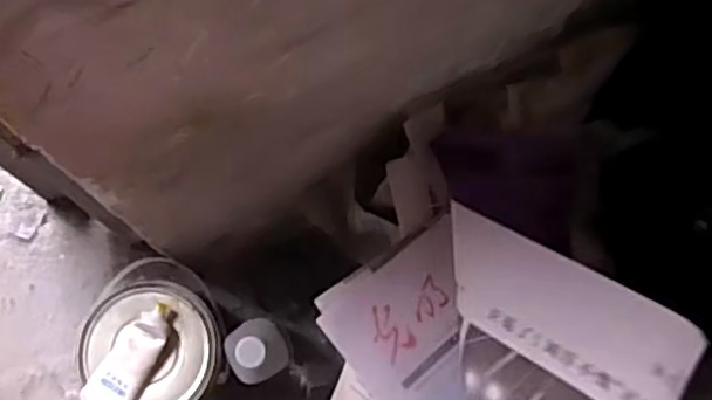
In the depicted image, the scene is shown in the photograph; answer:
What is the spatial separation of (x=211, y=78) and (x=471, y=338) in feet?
0.86

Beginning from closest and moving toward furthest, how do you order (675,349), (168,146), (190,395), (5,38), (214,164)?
(5,38) → (675,349) → (168,146) → (214,164) → (190,395)

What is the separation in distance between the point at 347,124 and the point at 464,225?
5.27 inches

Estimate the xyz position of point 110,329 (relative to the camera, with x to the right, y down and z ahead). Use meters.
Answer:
(-0.279, 0.147, 0.877)

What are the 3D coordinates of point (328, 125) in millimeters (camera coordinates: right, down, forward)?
(-23, -61, 640)

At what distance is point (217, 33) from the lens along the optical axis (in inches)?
16.23

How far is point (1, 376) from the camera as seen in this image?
3.403 ft

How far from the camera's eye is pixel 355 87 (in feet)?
1.89

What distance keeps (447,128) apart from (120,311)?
44.1 cm

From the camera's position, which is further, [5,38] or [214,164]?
[214,164]

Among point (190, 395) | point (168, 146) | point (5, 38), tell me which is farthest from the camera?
point (190, 395)

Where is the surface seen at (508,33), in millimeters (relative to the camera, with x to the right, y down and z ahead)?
(118, -129, 605)

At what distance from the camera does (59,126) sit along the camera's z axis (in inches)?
17.45

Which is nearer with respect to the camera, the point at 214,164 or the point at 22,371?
the point at 214,164

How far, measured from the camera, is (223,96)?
0.49m

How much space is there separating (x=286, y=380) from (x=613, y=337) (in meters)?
0.59

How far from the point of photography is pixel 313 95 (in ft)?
1.81

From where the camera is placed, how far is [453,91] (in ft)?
2.17

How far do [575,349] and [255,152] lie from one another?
0.29m

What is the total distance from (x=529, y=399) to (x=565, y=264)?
93mm

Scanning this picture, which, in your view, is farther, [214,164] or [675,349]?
[214,164]

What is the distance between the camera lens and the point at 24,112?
0.41m

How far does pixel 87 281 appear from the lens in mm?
1079
